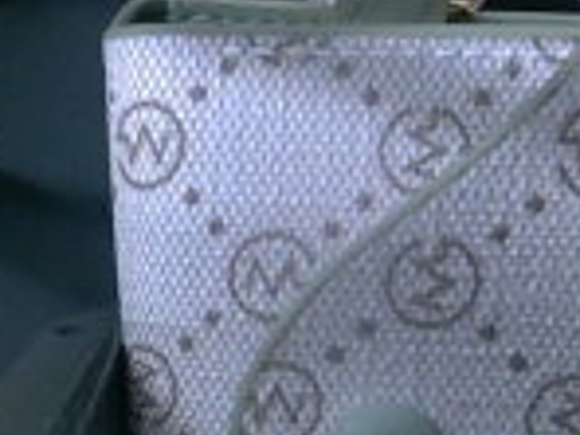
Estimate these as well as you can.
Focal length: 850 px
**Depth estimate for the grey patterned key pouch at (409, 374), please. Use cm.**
7.5 centimetres

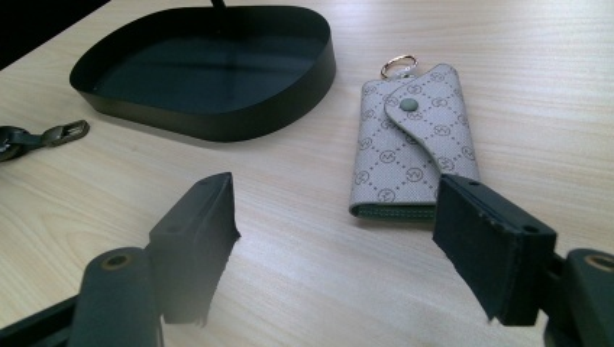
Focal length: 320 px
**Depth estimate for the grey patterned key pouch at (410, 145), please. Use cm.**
17.2 centimetres

